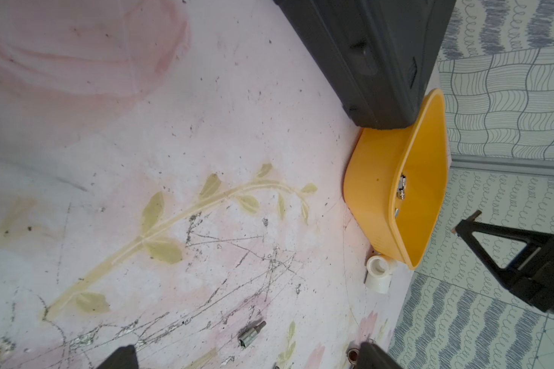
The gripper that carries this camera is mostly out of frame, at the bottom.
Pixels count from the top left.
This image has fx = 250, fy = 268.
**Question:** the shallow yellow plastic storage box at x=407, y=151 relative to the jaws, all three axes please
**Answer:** I'd say 0.161 meters right, 0.027 meters up and 0.194 meters forward.

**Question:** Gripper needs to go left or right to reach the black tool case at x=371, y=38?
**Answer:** Right, as far as I can tell.

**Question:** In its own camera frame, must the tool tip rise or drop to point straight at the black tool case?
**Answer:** Direction: up.

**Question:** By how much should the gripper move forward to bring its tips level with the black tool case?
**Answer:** Approx. 0.152 meters.

